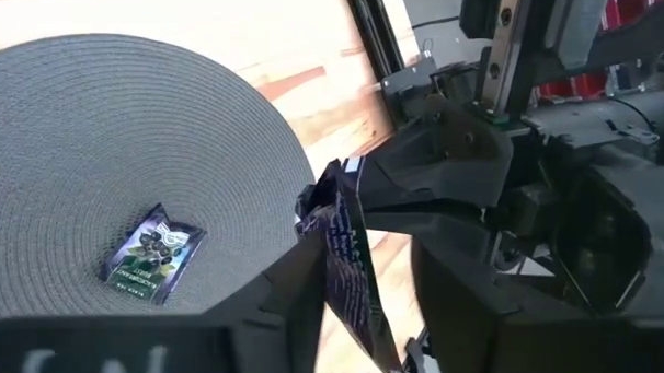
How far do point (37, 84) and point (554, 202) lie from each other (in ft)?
1.166

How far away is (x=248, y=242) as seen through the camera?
39.0 cm

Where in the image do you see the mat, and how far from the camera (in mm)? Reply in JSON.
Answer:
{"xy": [105, 128], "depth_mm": 303}

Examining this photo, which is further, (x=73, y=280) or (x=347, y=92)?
(x=347, y=92)

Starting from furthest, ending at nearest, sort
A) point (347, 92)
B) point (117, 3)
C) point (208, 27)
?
point (347, 92)
point (208, 27)
point (117, 3)

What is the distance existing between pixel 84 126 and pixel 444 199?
292 millimetres

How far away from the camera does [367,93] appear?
585 millimetres

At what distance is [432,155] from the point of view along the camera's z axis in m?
0.168

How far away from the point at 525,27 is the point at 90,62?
328mm

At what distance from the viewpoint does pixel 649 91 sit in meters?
0.180

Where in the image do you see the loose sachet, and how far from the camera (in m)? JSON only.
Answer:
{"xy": [150, 255], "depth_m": 0.306}

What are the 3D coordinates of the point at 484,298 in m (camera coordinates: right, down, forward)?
(0.028, 0.020, 0.064)

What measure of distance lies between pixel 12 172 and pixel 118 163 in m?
0.069

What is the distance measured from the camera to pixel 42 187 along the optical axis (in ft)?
0.881

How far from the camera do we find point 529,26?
0.434 feet

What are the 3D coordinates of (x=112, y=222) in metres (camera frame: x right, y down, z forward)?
(-0.185, 0.030, 0.300)

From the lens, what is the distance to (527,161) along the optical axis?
0.151 m

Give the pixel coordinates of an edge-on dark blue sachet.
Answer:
[346, 258]

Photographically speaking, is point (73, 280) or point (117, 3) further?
point (117, 3)

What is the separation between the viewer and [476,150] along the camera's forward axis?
0.481 feet
